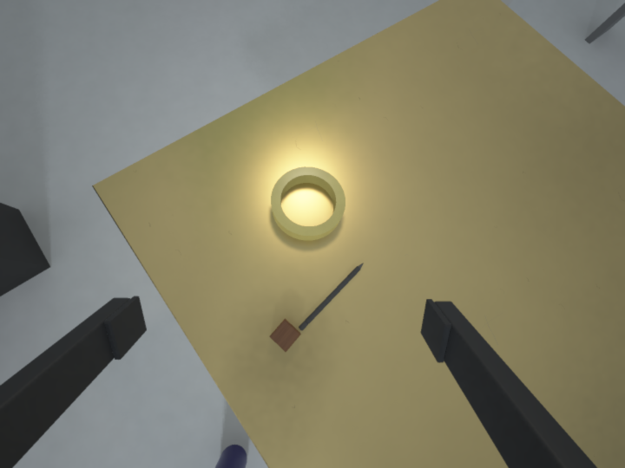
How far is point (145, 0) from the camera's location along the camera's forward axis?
4.584ft

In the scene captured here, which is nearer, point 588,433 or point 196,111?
point 588,433

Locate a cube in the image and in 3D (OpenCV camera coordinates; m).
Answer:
[285, 334], at (-0.032, 0.118, 0.308)

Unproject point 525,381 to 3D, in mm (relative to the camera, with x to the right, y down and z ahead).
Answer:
(275, 191, 341)

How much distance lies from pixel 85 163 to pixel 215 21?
981mm

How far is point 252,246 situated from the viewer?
36.0cm

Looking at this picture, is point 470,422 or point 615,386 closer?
point 470,422

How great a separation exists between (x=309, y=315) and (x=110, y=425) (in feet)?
3.299

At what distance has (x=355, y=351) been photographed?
334 millimetres

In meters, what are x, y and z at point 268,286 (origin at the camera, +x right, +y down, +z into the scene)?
(-0.058, 0.069, 0.348)

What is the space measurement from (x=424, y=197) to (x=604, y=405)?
0.350 meters

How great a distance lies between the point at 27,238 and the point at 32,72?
2.750ft

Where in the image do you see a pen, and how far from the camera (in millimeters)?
(330, 297), 343 millimeters

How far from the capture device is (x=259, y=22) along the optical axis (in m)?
1.419

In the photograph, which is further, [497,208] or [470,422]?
[497,208]

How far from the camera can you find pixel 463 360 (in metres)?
0.074

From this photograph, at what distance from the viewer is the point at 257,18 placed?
56.15 inches

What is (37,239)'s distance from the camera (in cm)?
102.0

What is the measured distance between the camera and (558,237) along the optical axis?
403mm
